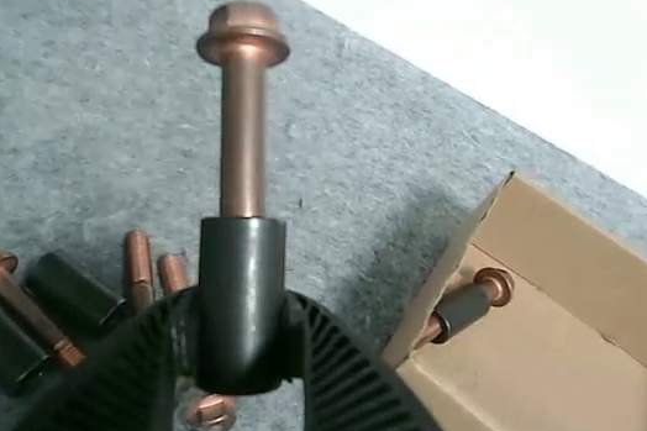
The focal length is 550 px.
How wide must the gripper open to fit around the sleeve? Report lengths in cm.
Approximately 1.7cm.
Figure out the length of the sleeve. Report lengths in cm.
Best guess, 3.5cm.
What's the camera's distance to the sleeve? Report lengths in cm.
Looks like 11.3cm.
